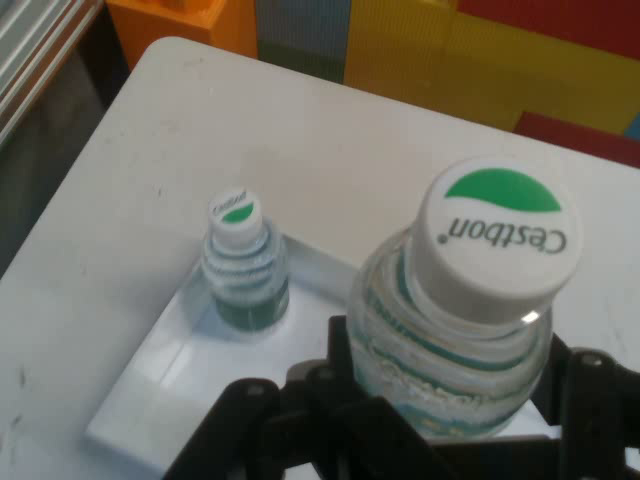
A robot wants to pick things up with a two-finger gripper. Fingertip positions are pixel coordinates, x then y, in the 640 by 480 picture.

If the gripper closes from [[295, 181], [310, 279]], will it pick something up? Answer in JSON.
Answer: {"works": false, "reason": "misses"}

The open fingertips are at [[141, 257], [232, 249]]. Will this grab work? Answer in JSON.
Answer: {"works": false, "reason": "finger_hits_object"}

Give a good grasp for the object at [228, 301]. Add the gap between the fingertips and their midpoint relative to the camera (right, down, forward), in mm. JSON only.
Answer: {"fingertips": [[176, 242], [301, 234]], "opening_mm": 79, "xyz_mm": [-52, -1, 386]}

